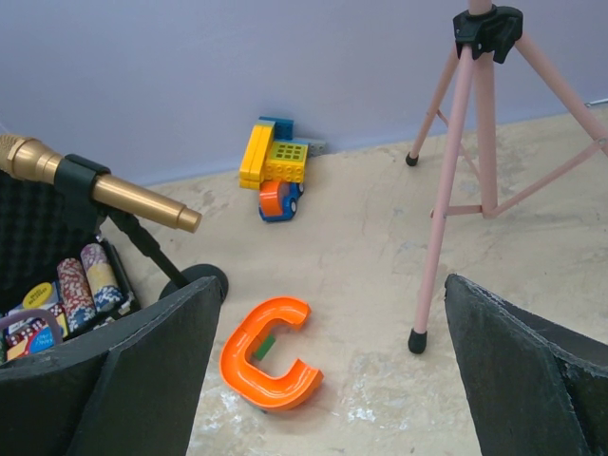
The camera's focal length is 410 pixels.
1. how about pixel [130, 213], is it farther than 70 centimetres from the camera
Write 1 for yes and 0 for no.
0
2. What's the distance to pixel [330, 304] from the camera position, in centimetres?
approx. 53.5 centimetres
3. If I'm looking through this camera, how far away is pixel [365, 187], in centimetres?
approx. 67.4 centimetres
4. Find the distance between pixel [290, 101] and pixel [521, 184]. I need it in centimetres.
approx. 41.4 centimetres
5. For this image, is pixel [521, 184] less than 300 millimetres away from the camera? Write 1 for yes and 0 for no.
0
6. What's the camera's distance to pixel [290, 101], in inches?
approx. 29.4 inches
